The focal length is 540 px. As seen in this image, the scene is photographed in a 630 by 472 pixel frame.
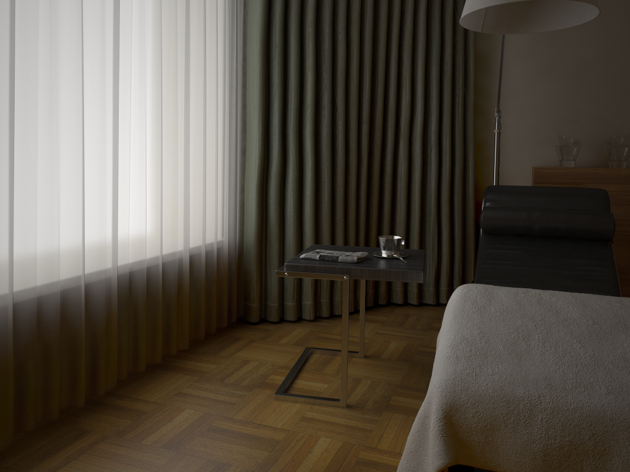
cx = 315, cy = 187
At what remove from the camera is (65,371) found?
73.5 inches

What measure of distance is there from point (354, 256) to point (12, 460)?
1.27 metres

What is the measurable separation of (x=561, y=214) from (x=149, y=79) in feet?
6.22

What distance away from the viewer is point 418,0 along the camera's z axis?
10.9ft

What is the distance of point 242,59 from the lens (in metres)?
2.94

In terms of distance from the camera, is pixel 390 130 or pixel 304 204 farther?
pixel 390 130

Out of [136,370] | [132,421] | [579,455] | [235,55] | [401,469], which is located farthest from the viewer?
[235,55]

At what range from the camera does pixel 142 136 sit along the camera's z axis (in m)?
2.16

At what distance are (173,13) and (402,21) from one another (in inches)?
60.2

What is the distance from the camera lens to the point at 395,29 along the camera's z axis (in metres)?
3.27

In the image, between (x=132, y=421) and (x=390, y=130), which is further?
(x=390, y=130)

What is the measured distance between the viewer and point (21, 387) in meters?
1.70

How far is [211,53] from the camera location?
2.65m

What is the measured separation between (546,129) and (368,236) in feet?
4.55

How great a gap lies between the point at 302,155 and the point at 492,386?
1911 mm

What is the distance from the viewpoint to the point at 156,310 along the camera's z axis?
2287 millimetres

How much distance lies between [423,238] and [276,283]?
3.38 feet

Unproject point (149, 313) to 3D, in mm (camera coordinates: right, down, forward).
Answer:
(-694, 530, 2284)

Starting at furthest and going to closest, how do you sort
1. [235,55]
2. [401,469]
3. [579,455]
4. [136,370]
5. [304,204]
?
[304,204], [235,55], [136,370], [401,469], [579,455]

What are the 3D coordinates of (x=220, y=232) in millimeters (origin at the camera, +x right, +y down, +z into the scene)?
(-484, 230, 2787)

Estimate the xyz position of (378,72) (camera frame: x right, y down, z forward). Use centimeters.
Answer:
(38, -68, 325)

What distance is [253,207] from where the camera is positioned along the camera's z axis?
2.94m

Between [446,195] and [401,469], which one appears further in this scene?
[446,195]
